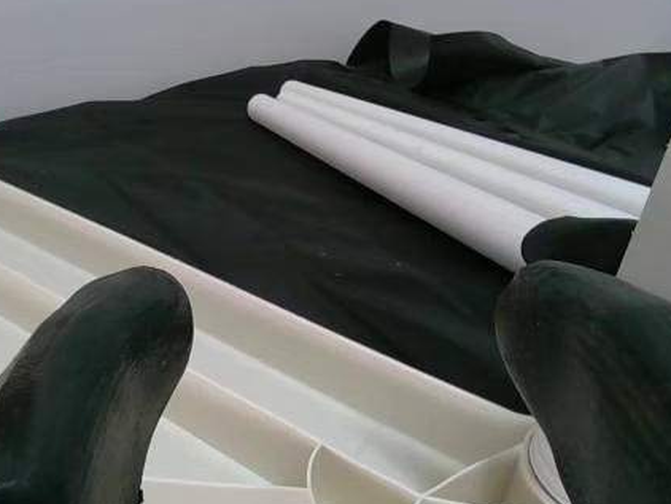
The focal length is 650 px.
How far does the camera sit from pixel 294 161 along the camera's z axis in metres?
0.495

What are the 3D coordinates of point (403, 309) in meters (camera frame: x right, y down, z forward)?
(0.034, 0.029, 0.324)

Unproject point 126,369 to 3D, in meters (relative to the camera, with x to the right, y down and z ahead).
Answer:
(-0.024, 0.014, 0.074)

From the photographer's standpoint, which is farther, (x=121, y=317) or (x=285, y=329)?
(x=285, y=329)

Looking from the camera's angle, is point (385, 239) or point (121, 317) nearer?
point (121, 317)

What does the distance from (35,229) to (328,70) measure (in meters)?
0.419

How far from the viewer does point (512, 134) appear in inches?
21.65

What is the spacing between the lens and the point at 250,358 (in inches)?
11.18

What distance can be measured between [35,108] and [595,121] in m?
0.508

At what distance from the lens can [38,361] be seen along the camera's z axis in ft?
0.218

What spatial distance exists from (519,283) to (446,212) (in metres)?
0.307

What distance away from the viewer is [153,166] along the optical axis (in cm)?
47.5

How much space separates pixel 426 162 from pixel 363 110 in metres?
0.114

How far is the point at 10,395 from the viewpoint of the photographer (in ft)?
0.204

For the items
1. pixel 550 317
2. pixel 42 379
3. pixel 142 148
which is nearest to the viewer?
pixel 42 379

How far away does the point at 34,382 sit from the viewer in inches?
2.51

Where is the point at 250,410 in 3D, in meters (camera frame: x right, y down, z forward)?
(-0.031, 0.059, 0.237)

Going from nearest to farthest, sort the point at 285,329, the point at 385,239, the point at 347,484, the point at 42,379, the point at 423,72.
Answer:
the point at 42,379 → the point at 347,484 → the point at 285,329 → the point at 385,239 → the point at 423,72

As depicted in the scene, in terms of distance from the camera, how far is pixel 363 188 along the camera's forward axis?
1.508ft

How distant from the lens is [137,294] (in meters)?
0.087

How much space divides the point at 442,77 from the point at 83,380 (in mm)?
666

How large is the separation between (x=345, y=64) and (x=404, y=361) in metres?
0.568

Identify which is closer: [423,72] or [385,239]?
[385,239]
